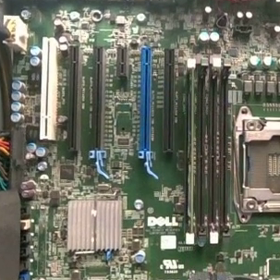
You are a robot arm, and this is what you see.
The distance between the lens and the CPU socket @ (273,164) is 32 centimetres.
As far as I can tell, the spot at (33,254) is 33 centimetres from the camera.
In camera coordinates, the spot at (109,31) has a depth of 34 centimetres.
The z-distance from the camera to the spot at (229,56) is 33 centimetres.
The spot at (0,104) has a depth from the camera of 33 centimetres.
